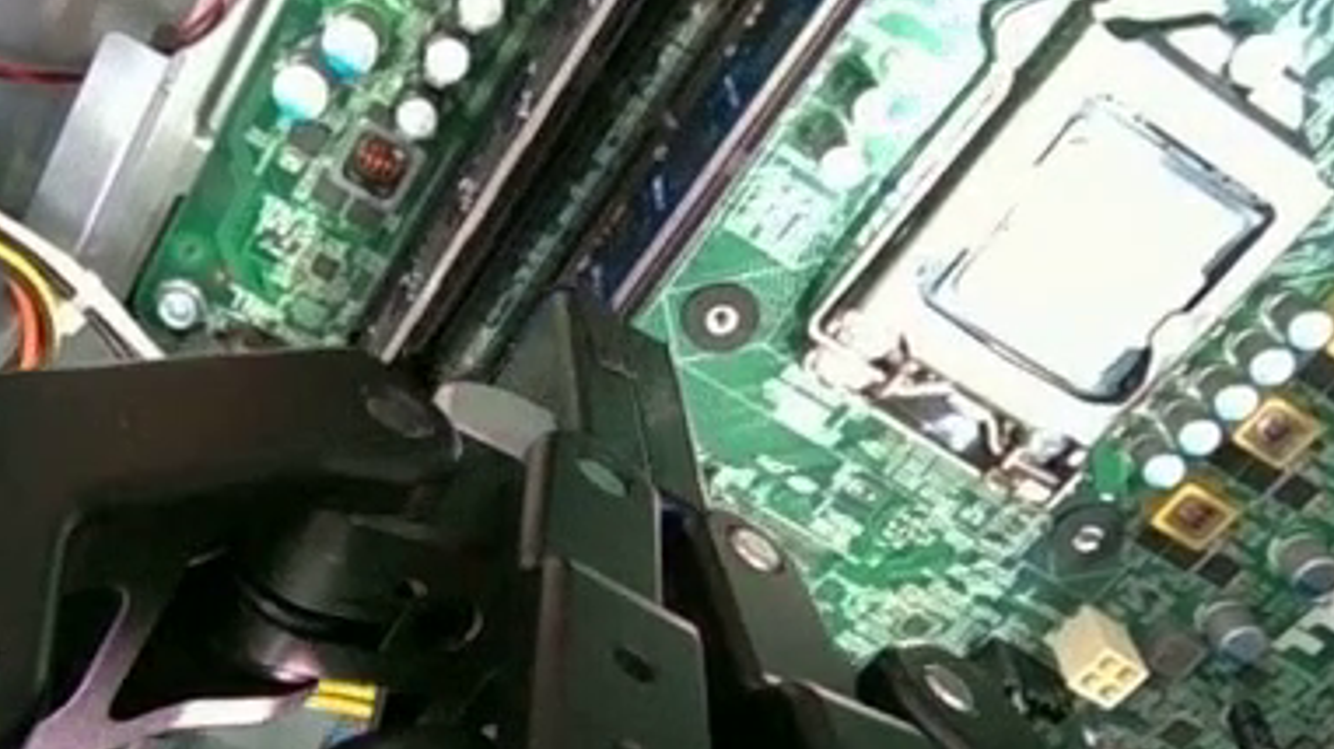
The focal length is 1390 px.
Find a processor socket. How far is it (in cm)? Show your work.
Position in the image: (1101, 257)
Opposite edges: (957, 455), (1210, 19)
Size in the image = √((1210 − 957)² + (455 − 19)²) = 504 px
True size ≈ 7.3 cm
Distance from the camera = focal length × true size / size in the image = 1390 × 7.3 / 504 = 20.1 cm
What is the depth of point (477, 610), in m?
0.115
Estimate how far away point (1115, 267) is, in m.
0.202
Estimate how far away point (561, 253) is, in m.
0.205
